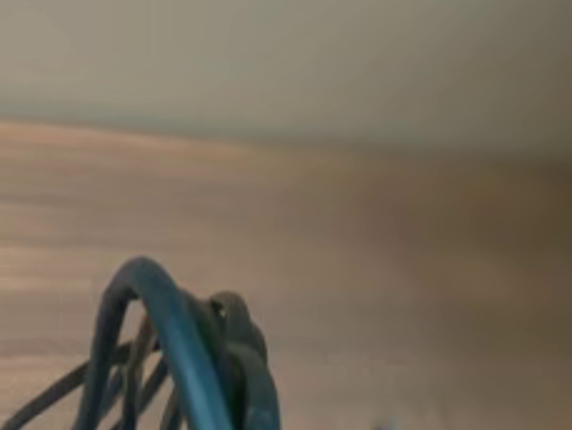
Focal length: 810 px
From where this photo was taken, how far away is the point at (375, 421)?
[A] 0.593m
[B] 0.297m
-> A
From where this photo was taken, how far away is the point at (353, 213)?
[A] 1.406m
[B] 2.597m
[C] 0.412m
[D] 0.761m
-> D
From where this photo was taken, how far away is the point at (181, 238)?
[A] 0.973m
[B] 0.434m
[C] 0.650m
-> C
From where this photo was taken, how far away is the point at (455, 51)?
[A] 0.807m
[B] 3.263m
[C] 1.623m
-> A
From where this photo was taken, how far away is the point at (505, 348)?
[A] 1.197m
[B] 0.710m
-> B
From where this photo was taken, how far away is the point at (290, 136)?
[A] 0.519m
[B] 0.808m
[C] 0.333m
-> B
